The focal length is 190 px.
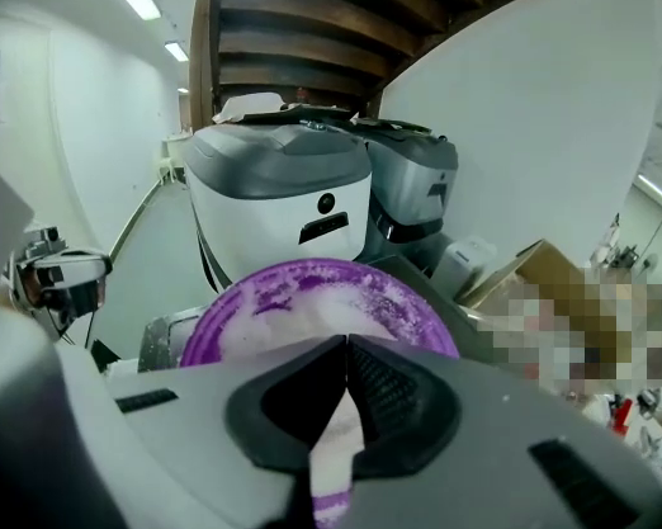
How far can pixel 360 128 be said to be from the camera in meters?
0.784

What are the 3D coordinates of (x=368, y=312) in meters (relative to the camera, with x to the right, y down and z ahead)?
(0.035, 0.047, 0.181)

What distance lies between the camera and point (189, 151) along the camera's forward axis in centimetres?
38.5

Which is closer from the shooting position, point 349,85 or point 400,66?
point 400,66

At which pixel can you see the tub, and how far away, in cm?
(302,298), 18.0 cm

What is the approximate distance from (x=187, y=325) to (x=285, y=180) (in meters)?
0.311

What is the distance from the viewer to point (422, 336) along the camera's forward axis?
13.4cm

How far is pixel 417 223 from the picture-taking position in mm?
910

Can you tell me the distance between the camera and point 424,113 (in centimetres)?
93.2

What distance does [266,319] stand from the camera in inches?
6.58

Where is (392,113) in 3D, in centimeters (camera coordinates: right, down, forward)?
(46.0, -115.5, 115.7)

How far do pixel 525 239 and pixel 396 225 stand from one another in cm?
71.8

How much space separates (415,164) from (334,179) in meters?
0.474

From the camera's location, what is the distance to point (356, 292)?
0.173 meters

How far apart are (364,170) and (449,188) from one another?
2.173 ft

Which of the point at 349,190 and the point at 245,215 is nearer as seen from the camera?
the point at 245,215

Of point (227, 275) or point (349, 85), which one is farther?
point (349, 85)

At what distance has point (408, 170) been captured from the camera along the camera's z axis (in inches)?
27.55
